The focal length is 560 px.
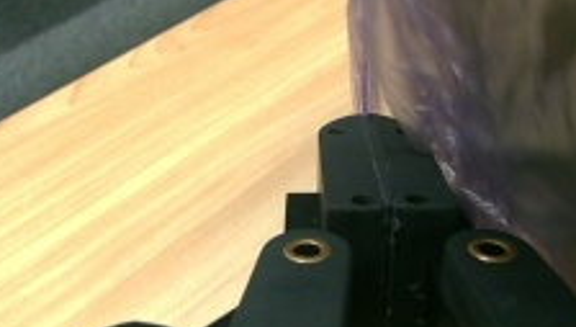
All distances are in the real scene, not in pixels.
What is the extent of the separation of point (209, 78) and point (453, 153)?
24.2cm

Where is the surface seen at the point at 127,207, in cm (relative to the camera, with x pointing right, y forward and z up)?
(-7.6, 27.2, -2.1)

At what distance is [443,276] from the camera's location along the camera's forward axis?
7.7 centimetres

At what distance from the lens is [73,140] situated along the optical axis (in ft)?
1.01

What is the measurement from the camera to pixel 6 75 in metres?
1.44

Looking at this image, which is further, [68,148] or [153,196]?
[68,148]

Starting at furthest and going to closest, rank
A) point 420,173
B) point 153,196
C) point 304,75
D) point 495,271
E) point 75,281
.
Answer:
point 304,75 > point 153,196 > point 75,281 > point 420,173 > point 495,271

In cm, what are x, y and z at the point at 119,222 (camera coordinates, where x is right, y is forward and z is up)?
(-7.8, 26.6, -2.8)

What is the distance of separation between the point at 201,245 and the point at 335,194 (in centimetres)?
17.3

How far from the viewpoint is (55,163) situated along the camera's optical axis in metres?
0.30

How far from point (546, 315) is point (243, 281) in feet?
0.61

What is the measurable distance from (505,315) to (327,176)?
39 mm

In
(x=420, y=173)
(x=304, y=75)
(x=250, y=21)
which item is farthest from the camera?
(x=250, y=21)

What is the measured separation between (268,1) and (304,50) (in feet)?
0.21

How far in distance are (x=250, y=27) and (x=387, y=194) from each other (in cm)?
29.6

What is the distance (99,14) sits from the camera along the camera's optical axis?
159.4 centimetres

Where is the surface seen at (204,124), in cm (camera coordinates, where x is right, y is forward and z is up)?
(-4.5, 30.5, 2.1)

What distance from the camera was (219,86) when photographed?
32.7 centimetres

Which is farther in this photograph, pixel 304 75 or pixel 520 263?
pixel 304 75

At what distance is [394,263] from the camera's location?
0.09m

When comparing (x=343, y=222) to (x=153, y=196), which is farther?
(x=153, y=196)

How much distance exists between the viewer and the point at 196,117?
31.0cm

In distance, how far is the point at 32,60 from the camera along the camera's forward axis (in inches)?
58.09
